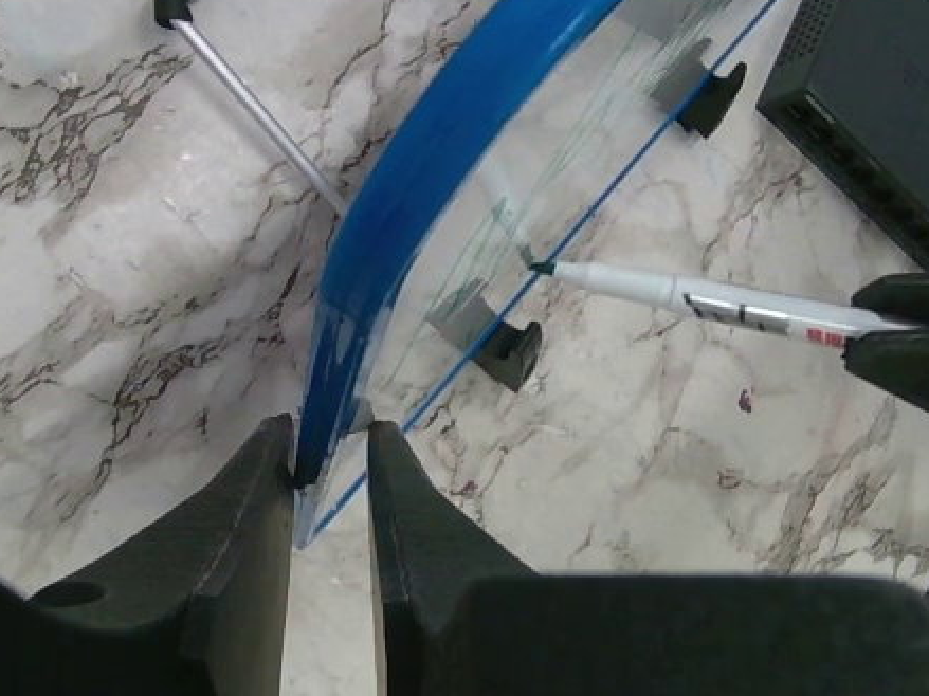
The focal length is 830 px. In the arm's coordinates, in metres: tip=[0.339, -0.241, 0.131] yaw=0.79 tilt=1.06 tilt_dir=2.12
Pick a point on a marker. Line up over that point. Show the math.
Marker: at (796, 318)
Where the gripper would land: (199, 441)
Gap right in the picture ≈ 0.114 m
Gap up in the picture ≈ 0.028 m
Picture right, in the arm's axes = (cos(yaw), sin(yaw)) = (cos(0.79), sin(0.79)) = (0.704, 0.710)
Picture up, in the arm's axes = (-sin(yaw), cos(yaw)) = (-0.710, 0.704)
Move = gap right × picture right + gap up × picture up = 0.114 × (0.704, 0.710) + 0.028 × (-0.710, 0.704) = (0.060, 0.101) m
Goal = tip + move = (0.339, -0.241) + (0.060, 0.101) = (0.399, -0.140) m
Length of the move = √(0.060² + 0.101²) = 0.117 m
Lined up to begin with (within 0.02 m)? 0.117 ≥ 0.02, so no
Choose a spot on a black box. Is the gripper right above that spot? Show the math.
Black box: at (885, 89)
Where the gripper would land: (199, 441)
Gap right in the picture ≈ 0.281 m
Gap up in the picture ≈ 0.151 m
Picture right, in the arm's axes = (cos(yaw), sin(yaw)) = (cos(0.79), sin(0.79)) = (0.704, 0.710)
Picture up, in the arm's axes = (-sin(yaw), cos(yaw)) = (-0.710, 0.704)
Move = gap right × picture right + gap up × picture up = 0.281 × (0.704, 0.710) + 0.151 × (-0.710, 0.704) = (0.091, 0.306) m
Goal = tip + move = (0.339, -0.241) + (0.091, 0.306) = (0.430, 0.065) m
Length of the move = √(0.091² + 0.306²) = 0.319 m
Lined up (within 0.02 m)? 0.319 ≥ 0.02, so no
